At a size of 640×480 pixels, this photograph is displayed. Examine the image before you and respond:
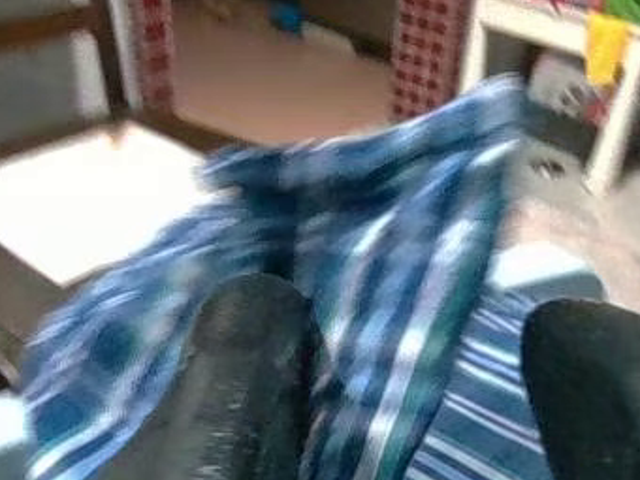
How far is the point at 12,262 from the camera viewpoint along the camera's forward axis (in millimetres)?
775

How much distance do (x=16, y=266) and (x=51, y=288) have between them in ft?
0.20

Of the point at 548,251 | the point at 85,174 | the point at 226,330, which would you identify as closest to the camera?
the point at 226,330

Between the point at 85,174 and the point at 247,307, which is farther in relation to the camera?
the point at 85,174

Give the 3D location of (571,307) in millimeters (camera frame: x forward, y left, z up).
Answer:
(88, -30, -8)

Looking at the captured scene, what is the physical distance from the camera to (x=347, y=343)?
0.10m

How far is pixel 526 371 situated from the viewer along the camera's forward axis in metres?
0.09

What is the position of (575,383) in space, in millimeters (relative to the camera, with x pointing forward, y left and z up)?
(81, -28, -16)

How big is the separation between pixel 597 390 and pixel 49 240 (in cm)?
79.6

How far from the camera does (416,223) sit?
0.10 meters

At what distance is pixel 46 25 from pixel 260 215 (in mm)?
977

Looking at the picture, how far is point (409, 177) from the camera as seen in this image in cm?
10.7

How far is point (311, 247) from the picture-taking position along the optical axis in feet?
0.37

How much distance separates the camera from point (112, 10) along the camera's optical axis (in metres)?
1.14

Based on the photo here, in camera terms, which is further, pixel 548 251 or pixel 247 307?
pixel 548 251

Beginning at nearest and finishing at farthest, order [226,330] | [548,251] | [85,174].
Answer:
[226,330]
[548,251]
[85,174]

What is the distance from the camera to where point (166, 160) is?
3.134ft

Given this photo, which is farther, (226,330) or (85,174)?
(85,174)

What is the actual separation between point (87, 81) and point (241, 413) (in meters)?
1.17

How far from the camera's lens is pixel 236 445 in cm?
6.4

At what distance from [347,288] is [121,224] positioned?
763 millimetres

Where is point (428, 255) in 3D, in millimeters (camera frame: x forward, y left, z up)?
(99, -14, -2)
